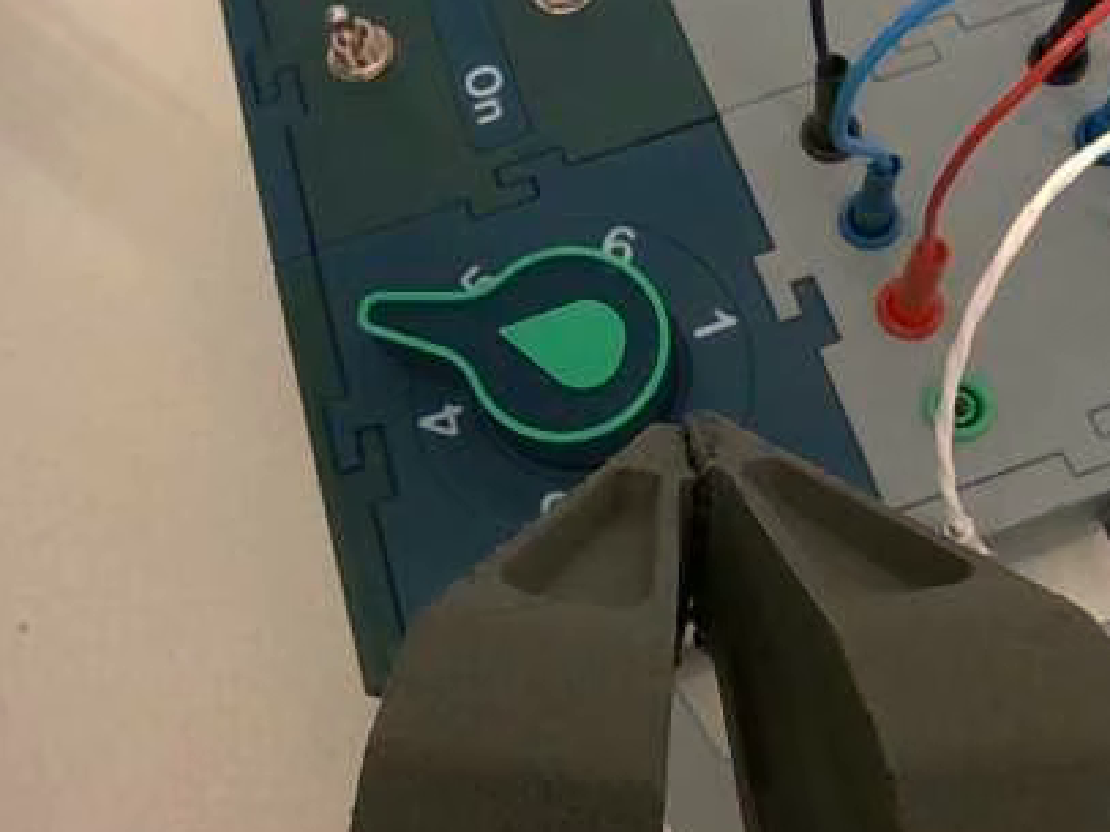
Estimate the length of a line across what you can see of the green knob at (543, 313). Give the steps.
Real size ≈ 3.8 cm
Endpoints: (477, 402), (591, 249)
Size in pixels = sqrt((591 - 477)^2 + (402 - 249)^2) = 191 px
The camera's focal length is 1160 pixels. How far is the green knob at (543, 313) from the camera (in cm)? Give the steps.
Distance = focal length * real size / size in pixels = 1160 * 3.8 / 191 = 23.1 cm
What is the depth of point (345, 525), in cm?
23.8
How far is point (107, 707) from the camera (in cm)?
31.6
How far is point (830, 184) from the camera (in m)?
0.26
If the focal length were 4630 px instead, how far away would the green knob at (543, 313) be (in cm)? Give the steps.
Distance = focal length * real size / size in pixels = 4630 * 3.8 / 191 = 92.1 cm
